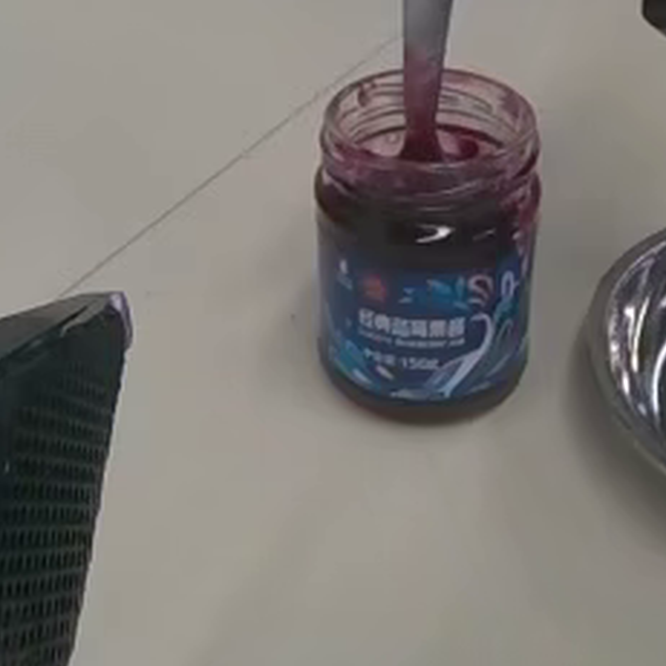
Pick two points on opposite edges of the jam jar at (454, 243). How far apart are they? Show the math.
Physical span ≈ 5.3 cm
Endpoints: (321, 243), (531, 243)
Span in pixels = 531 - 321 = 210 px
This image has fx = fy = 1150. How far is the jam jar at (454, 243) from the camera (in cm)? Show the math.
Depth = focal length × physical span / span in pixels = 1150 × 5.3 / 210 = 29.0 cm
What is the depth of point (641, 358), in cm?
31.2
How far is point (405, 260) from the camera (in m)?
0.28
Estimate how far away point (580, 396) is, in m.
0.32
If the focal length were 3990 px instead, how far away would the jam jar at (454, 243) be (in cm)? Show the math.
Depth = focal length × physical span / span in pixels = 3990 × 5.3 / 210 = 100.7 cm
